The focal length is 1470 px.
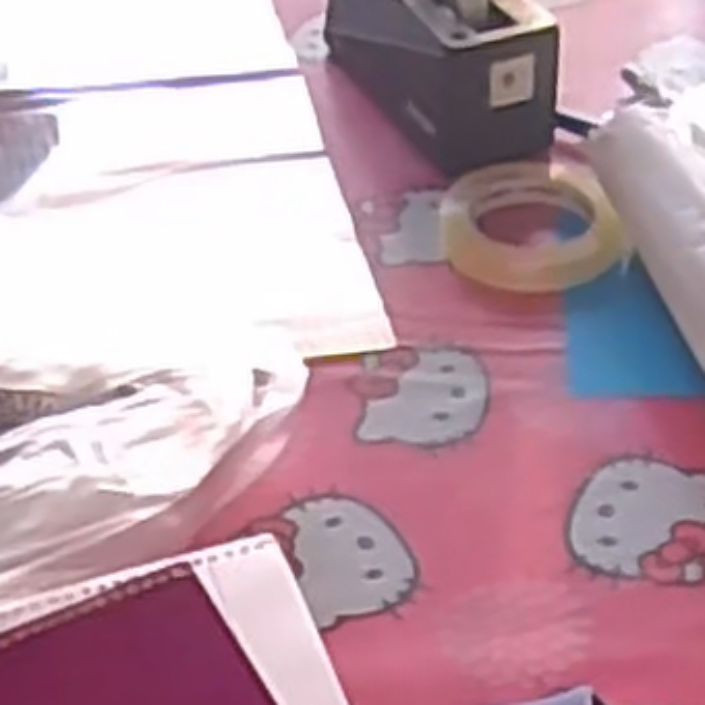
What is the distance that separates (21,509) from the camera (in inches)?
24.48

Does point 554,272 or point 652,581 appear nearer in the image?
point 652,581

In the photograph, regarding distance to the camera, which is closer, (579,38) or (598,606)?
(598,606)

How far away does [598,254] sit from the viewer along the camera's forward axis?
840 mm

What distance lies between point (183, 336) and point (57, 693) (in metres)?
0.255

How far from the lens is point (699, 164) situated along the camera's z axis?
2.599 feet

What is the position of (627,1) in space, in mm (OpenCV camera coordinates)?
(216, -277, 1154)

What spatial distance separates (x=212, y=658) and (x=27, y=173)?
488 mm

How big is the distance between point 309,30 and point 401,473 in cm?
47.7

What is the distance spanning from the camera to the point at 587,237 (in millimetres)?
845

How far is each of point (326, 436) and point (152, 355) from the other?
0.097m

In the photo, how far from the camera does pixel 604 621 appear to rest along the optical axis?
0.641 m

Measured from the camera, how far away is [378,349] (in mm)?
799

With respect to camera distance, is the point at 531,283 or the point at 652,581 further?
the point at 531,283

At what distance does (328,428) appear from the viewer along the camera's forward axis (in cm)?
75.2

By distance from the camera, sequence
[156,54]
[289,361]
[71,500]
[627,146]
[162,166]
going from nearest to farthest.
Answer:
[71,500] < [289,361] < [627,146] < [162,166] < [156,54]

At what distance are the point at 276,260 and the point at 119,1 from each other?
1.180 ft

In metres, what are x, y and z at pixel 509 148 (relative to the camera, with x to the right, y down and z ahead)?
(0.098, -0.128, 0.921)

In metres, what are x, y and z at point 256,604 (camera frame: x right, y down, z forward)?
(-0.037, 0.097, 0.568)

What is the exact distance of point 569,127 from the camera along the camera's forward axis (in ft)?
3.121

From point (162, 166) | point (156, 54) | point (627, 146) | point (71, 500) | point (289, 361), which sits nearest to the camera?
point (71, 500)

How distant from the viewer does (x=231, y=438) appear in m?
0.657

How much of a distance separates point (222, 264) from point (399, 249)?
10.5 cm
